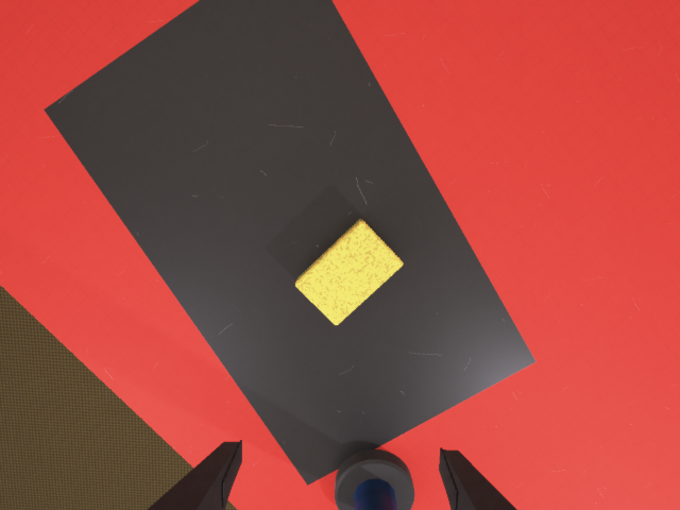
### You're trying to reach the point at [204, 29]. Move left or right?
left

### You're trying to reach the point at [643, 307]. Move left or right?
right

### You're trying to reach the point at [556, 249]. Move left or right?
right

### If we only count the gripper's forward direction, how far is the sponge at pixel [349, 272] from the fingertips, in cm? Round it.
about 28 centimetres

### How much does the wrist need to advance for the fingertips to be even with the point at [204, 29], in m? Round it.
about 0.30 metres

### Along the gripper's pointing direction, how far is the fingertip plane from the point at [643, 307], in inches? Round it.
about 12 inches

